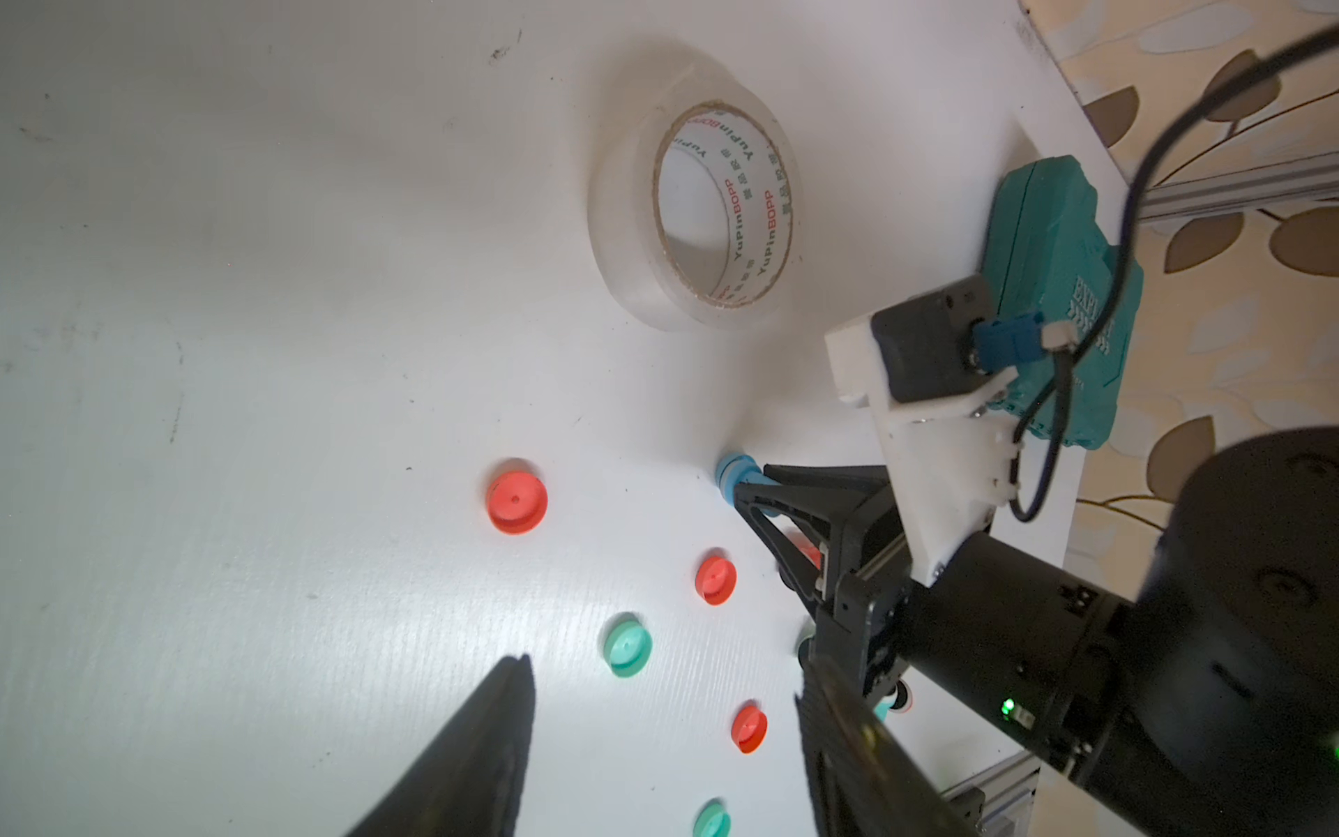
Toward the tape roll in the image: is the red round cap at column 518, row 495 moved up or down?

up

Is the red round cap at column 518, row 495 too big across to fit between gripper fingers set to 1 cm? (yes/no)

yes

